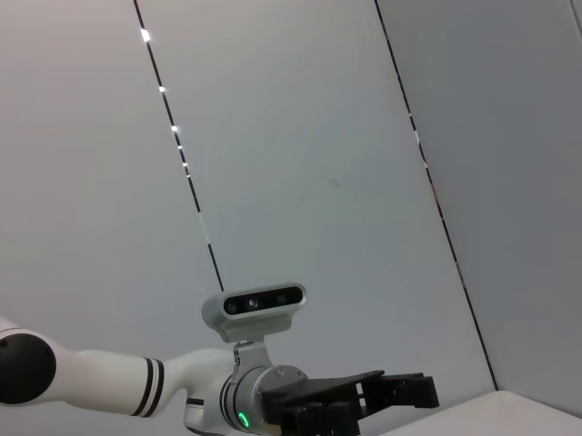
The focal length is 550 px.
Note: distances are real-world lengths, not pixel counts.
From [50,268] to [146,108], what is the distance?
0.289 meters

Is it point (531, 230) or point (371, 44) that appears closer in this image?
point (531, 230)

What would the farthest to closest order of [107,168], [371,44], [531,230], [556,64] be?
1. [371,44]
2. [107,168]
3. [531,230]
4. [556,64]

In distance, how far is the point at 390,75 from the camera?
3.240 ft

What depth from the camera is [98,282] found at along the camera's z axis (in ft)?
2.794

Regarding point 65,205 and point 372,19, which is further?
point 372,19

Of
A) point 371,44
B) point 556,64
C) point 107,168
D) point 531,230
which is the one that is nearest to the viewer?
point 556,64

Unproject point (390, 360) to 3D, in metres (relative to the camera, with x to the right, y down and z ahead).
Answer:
(0.159, 0.240, 0.941)

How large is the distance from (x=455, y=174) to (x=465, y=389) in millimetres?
373

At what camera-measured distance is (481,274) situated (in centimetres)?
91.1

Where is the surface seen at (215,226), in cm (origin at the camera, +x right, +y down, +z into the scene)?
(-13.4, 1.2, 90.0)

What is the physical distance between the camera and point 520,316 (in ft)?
2.745

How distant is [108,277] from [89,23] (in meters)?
0.405

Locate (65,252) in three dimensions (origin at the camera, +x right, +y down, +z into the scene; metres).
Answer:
(-0.353, 0.050, 0.845)

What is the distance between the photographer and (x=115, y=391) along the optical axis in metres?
0.516

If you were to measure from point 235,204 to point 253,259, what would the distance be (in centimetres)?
9.5

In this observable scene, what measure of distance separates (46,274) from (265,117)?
0.424 meters

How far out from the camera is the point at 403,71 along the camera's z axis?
0.981m

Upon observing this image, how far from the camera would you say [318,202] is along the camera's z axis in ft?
3.087

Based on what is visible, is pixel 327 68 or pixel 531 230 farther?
pixel 327 68

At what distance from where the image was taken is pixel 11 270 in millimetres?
828

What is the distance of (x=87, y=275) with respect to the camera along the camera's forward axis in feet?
2.786
